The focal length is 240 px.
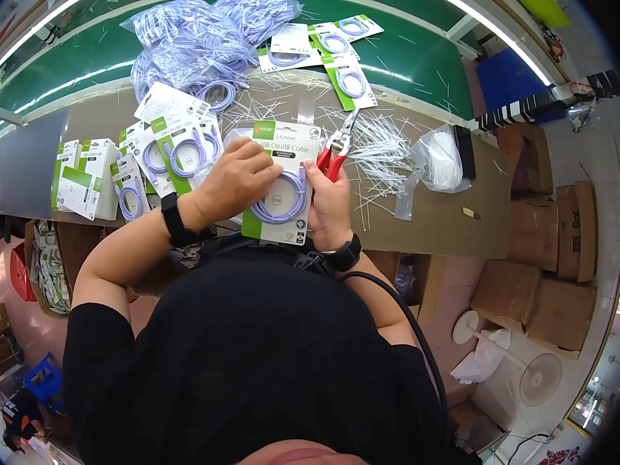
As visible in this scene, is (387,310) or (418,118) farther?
(418,118)

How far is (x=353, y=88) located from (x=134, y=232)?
579 millimetres

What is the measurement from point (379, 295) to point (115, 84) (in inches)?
33.61

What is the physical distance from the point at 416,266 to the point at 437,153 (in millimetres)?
774

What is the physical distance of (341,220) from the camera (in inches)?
12.33

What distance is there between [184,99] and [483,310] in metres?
2.132

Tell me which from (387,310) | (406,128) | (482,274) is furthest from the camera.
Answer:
(482,274)

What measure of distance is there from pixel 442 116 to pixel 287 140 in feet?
1.880

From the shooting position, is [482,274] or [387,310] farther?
[482,274]

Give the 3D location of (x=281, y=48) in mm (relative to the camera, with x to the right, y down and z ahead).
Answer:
(-59, -465, 465)

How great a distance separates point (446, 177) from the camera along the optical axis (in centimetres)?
57.5

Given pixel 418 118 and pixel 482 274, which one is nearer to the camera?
pixel 418 118

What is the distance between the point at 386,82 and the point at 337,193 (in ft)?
1.631

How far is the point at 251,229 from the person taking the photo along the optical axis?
1.173ft

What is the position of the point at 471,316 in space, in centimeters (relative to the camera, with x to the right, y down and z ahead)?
(128.9, 64.2, 147.5)

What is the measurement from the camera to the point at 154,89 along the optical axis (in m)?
0.391

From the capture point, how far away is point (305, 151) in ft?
1.096

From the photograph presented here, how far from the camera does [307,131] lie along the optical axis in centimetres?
32.9

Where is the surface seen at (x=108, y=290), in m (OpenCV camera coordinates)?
(-0.257, 0.074, 0.216)

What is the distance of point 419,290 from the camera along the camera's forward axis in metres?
1.110

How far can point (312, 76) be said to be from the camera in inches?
20.59

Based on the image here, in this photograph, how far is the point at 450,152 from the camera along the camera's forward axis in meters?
0.562

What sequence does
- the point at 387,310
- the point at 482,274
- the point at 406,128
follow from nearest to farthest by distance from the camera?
the point at 387,310 → the point at 406,128 → the point at 482,274
